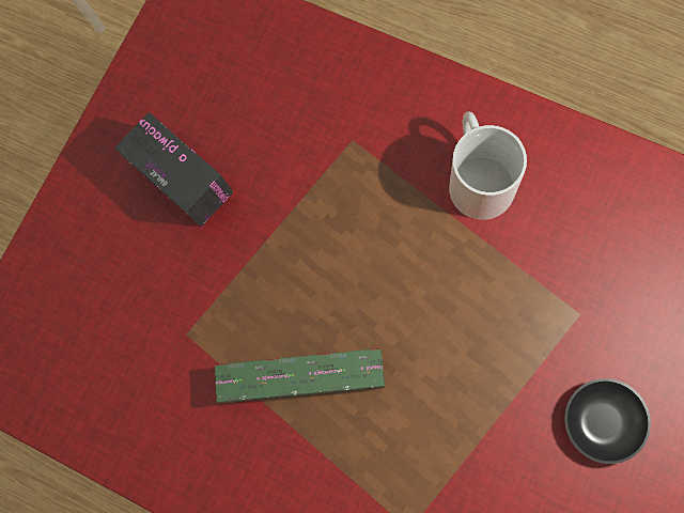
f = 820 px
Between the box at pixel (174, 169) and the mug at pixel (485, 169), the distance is 15.3 inches.
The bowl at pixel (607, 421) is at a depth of 38.0 inches.
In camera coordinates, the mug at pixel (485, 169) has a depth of 41.0 inches.
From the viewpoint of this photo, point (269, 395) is 38.3 inches away.
